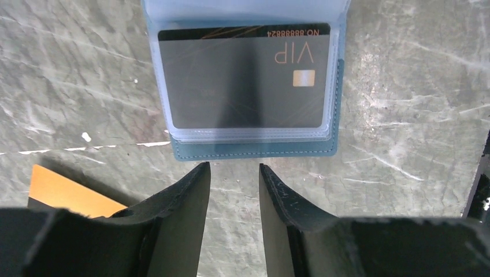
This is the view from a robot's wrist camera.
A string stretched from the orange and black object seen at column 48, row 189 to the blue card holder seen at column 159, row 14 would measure 16.2cm.
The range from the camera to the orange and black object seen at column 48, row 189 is 18.8cm.
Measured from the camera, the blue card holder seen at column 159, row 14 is 12.0cm away.
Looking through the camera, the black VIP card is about 12.9cm away.
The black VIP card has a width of 5.2cm.
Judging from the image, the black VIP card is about 8.4cm long.
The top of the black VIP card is 1.6cm above the table.
